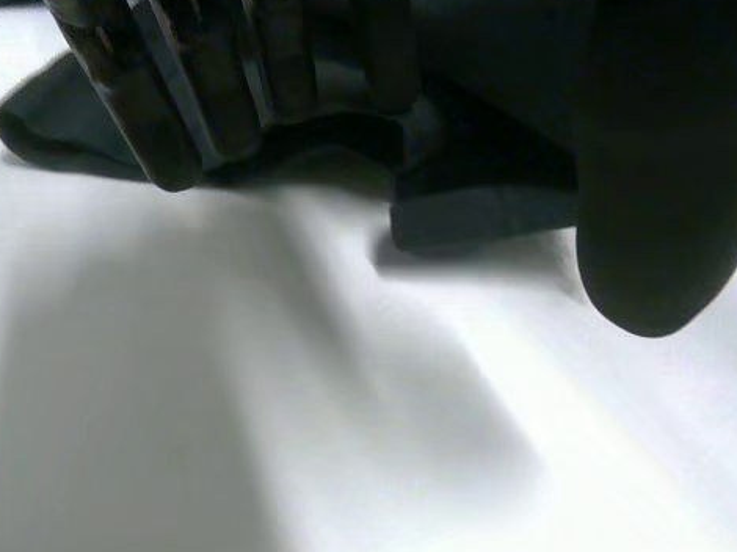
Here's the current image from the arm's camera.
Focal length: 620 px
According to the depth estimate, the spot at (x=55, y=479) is 24 cm from the camera.
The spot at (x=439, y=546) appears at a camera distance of 23 cm.
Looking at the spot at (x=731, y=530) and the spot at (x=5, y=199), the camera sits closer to the spot at (x=731, y=530).
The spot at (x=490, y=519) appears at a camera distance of 24 cm.
